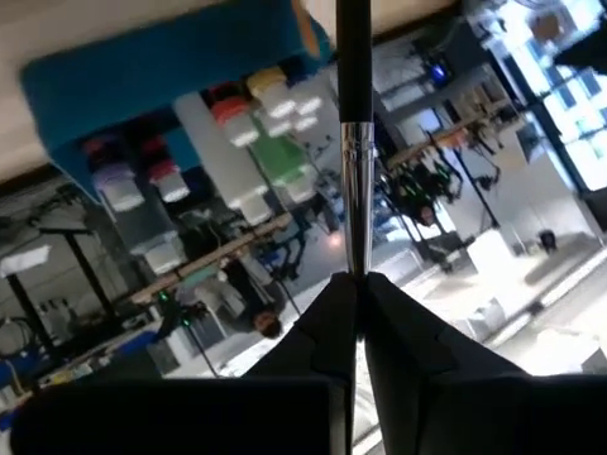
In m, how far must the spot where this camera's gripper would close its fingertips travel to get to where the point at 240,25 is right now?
0.31

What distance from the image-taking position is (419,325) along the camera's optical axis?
73 mm

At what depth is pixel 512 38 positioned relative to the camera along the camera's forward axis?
4.15 meters

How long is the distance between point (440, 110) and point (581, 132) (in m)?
1.54

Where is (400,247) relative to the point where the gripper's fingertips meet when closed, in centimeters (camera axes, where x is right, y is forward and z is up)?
(96.5, 400.9, -18.0)

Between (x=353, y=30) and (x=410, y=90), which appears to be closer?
(x=353, y=30)

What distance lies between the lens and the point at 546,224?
161.05 inches

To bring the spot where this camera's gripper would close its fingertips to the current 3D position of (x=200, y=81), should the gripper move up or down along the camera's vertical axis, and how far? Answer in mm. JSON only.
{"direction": "up", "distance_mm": 131}

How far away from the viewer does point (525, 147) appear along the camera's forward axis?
148.71 inches

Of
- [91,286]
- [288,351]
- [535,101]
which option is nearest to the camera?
[288,351]

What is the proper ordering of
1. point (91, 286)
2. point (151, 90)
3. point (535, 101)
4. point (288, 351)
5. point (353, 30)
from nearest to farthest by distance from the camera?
point (288, 351), point (353, 30), point (151, 90), point (91, 286), point (535, 101)

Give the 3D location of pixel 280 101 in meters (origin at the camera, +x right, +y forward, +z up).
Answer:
(-0.019, 0.353, 0.108)

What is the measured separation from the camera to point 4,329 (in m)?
3.18

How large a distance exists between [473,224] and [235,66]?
13.486 ft

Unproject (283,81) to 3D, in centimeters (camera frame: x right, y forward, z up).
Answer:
(-1.7, 36.0, 12.7)

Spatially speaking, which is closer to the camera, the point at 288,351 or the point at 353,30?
the point at 288,351

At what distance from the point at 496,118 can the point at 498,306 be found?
5.988 feet

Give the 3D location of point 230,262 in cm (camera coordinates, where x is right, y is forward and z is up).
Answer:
(-53.4, 310.3, -25.7)

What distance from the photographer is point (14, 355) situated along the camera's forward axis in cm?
316.6

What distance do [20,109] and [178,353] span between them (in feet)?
12.64

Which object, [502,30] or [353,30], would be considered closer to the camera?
[353,30]

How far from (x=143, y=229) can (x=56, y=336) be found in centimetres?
359.8

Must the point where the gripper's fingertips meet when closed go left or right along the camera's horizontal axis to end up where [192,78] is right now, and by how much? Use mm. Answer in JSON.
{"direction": "left", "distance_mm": 102}

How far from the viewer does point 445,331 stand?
0.231 ft

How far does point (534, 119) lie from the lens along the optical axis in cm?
392.2

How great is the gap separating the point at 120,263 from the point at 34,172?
281.5cm

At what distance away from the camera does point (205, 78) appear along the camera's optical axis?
32.5 centimetres
